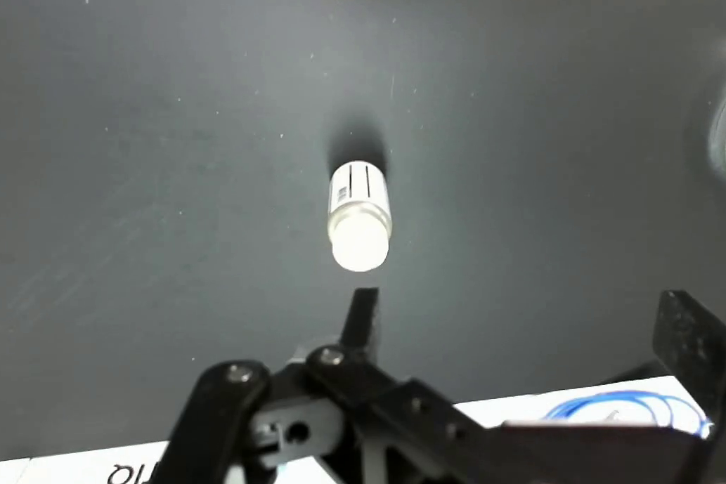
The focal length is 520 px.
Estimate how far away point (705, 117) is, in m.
0.477
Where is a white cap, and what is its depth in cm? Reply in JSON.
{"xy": [358, 235], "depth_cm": 37.9}
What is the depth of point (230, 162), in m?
0.443
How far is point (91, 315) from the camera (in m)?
0.509
